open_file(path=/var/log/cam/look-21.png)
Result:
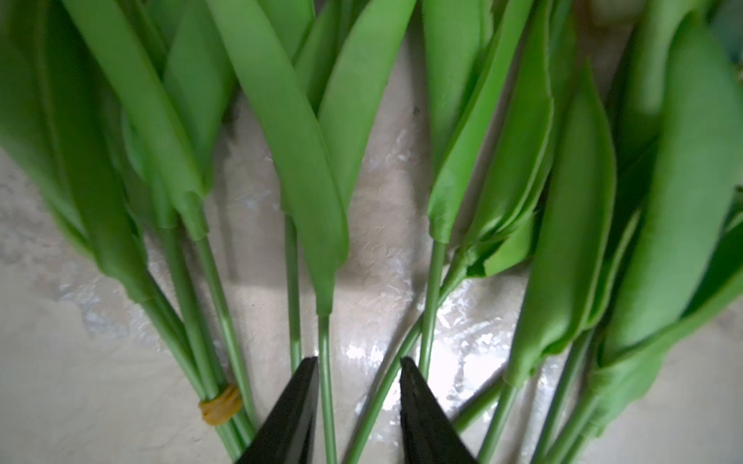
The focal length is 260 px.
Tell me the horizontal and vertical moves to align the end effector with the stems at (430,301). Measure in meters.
right by 0.031, then up by 0.014
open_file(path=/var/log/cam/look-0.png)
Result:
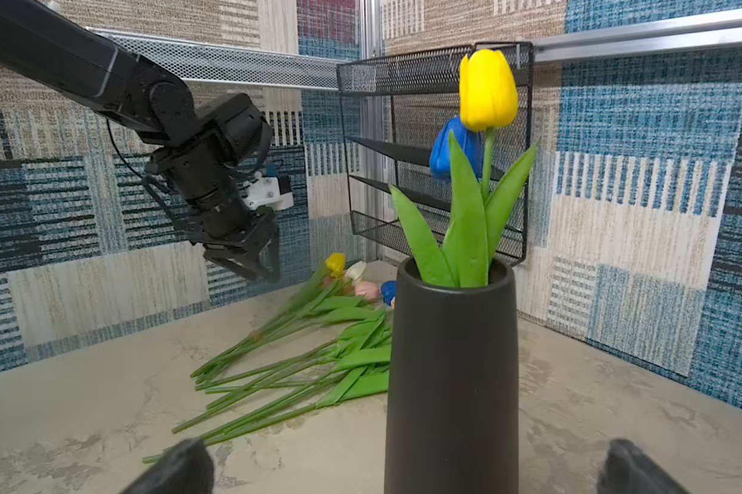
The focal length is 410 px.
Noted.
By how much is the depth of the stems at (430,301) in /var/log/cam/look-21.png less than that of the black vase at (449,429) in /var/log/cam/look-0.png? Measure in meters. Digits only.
0.123
